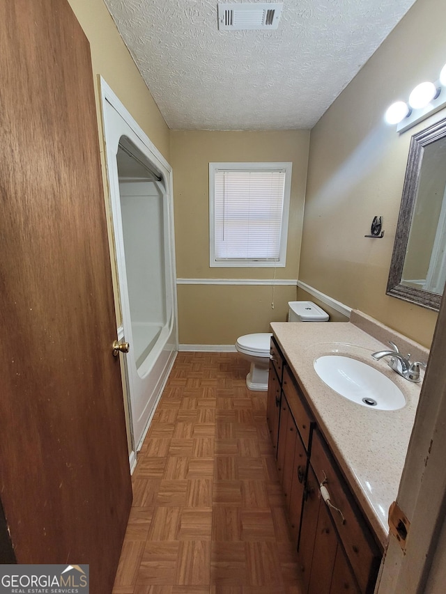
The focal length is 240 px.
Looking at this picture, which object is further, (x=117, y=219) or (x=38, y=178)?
(x=117, y=219)

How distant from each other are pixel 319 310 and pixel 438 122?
1.30 meters

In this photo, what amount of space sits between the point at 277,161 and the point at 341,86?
0.81m

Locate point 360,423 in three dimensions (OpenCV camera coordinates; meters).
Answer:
(0.41, 0.37, 0.70)

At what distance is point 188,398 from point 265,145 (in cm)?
254

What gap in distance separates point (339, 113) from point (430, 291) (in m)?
1.55

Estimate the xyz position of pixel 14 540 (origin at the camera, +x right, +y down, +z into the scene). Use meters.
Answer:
(-0.40, 0.47, 0.46)

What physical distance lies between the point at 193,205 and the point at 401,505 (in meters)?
2.62

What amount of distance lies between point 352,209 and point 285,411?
4.37 ft

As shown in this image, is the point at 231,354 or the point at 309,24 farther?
the point at 231,354

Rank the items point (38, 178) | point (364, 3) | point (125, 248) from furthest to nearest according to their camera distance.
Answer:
1. point (125, 248)
2. point (364, 3)
3. point (38, 178)

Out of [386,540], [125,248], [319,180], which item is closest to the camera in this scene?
[386,540]

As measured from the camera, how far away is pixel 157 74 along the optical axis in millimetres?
1586

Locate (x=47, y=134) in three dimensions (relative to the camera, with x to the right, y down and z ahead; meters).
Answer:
(-0.43, -0.40, 0.58)

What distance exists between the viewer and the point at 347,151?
1654 millimetres

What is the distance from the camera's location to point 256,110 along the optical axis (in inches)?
79.1

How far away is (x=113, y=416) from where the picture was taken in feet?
3.23

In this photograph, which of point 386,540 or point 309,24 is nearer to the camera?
point 386,540

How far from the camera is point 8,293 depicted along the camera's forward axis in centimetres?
46

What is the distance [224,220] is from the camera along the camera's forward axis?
8.57 feet

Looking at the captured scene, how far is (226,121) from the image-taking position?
2.20 meters

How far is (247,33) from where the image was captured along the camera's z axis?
1.26 metres

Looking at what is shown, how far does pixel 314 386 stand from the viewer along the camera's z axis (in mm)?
877
